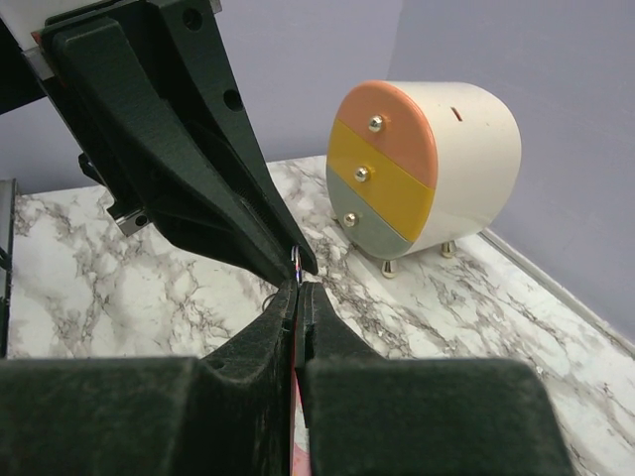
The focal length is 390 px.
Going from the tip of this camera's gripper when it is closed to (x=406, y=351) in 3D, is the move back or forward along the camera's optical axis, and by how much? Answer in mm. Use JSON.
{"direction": "forward", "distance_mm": 336}

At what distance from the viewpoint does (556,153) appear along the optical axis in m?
0.60

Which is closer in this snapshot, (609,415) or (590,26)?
(609,415)

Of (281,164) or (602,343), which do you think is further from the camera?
(281,164)

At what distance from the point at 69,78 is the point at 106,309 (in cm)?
40.3

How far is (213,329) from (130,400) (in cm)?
46.5

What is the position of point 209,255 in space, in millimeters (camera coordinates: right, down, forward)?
(-53, 7, 188)

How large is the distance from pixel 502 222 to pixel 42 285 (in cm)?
72.8

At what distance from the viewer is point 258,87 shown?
29.79 inches

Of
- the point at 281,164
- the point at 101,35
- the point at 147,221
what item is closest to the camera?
the point at 101,35

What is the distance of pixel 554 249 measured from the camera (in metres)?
0.64

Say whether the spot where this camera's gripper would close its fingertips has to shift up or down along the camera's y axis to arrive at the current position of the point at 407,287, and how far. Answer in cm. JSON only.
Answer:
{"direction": "down", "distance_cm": 5.2}

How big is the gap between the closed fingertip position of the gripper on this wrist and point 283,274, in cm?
1.6

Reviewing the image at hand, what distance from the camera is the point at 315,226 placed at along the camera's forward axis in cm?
66.5

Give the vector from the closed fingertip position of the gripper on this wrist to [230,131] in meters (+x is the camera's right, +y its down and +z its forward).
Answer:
(-0.030, -0.063, 0.011)

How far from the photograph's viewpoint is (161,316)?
1.565 feet

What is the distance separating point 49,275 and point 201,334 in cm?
22.7

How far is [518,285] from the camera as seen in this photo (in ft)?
2.02

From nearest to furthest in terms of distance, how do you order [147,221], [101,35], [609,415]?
1. [101,35]
2. [147,221]
3. [609,415]

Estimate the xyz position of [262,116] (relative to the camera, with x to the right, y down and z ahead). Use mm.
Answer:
(-116, -251, 795)

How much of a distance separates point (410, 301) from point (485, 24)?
19.36 inches

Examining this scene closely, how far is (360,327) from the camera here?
0.51m

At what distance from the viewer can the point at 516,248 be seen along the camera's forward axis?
69.7 centimetres

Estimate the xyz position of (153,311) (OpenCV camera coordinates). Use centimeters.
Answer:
(-20.6, 8.9, 48.2)

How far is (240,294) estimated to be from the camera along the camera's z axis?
1.722 ft

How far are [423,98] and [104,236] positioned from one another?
0.48 metres

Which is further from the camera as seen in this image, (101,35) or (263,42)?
(263,42)
